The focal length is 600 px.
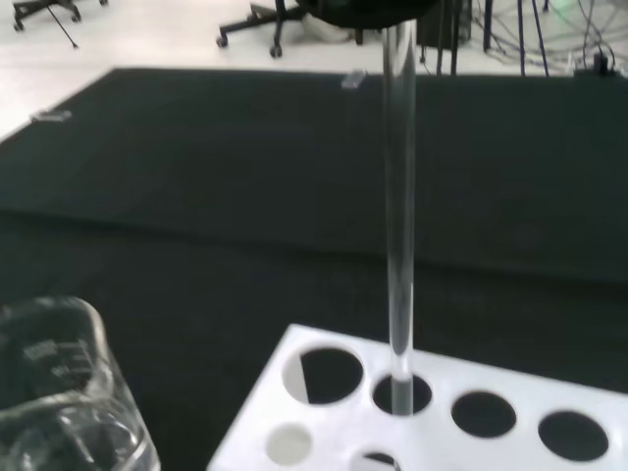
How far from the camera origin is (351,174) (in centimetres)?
51.9

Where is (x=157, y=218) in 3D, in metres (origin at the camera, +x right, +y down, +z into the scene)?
(-0.132, -0.015, 0.496)

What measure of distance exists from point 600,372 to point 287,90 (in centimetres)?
47.5

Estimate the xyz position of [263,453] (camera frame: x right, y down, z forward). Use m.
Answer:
(-0.018, 0.073, 0.203)

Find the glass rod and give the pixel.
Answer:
(398, 226)

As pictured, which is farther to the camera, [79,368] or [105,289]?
[105,289]

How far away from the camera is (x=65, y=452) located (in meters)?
0.285

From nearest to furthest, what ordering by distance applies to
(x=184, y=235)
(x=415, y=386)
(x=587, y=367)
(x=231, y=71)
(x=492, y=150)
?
(x=415, y=386), (x=587, y=367), (x=184, y=235), (x=492, y=150), (x=231, y=71)

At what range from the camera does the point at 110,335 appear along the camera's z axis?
0.388 meters

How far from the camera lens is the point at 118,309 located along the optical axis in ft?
1.336

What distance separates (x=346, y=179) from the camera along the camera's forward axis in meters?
0.512

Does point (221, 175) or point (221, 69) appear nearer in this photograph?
point (221, 175)

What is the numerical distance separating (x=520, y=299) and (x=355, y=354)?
175 millimetres

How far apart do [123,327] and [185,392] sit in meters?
0.079

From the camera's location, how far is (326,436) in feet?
0.677

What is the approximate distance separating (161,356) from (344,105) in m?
0.365

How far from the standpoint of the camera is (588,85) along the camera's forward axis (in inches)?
23.77

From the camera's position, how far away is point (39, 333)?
0.274 metres
